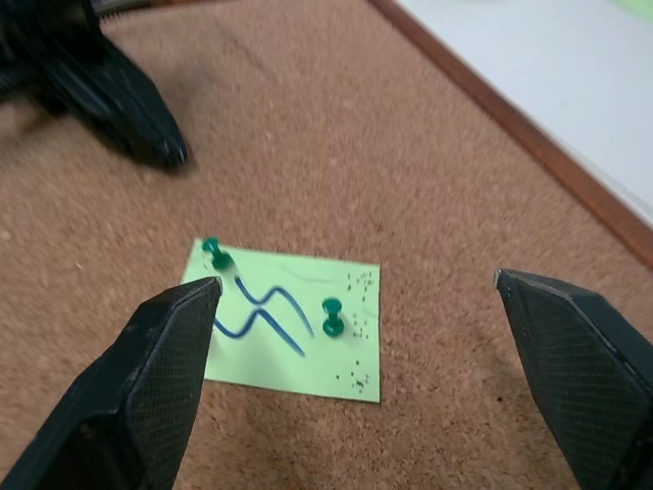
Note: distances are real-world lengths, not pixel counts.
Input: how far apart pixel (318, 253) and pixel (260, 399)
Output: 6.0 cm
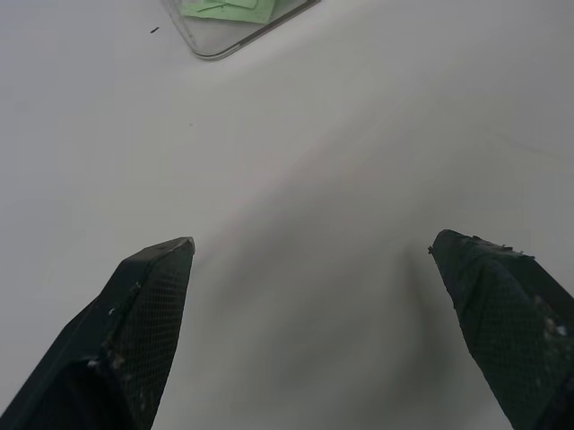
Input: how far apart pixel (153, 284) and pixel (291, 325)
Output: 5.7 cm
